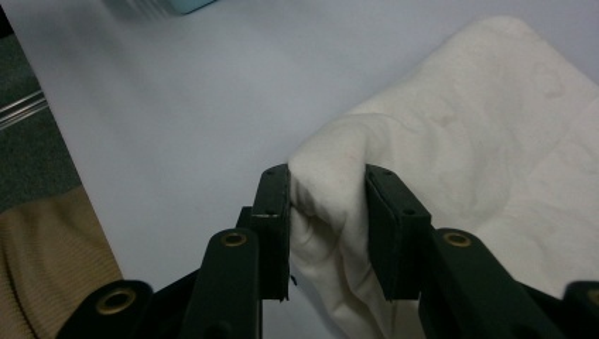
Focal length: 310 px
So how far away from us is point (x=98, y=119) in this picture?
171 mm
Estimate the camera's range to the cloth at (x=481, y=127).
109 mm
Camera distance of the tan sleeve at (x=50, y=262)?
206 mm
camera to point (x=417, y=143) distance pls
97 mm
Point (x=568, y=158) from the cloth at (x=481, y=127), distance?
38 mm
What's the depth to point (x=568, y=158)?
114 mm
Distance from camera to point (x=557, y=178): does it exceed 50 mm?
yes
